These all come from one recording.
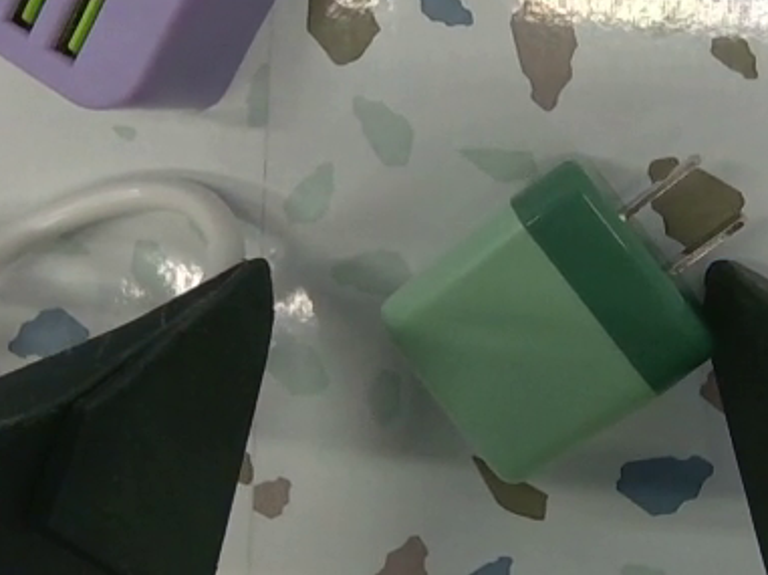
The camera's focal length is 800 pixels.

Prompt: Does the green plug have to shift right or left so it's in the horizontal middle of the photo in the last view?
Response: left

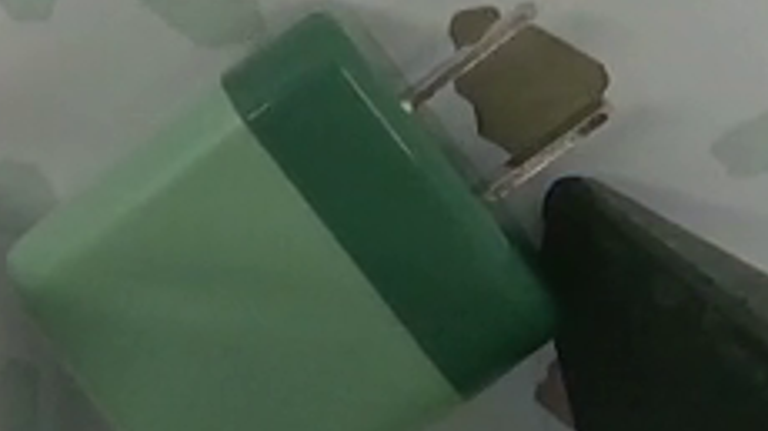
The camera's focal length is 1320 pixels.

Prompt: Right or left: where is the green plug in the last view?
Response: left

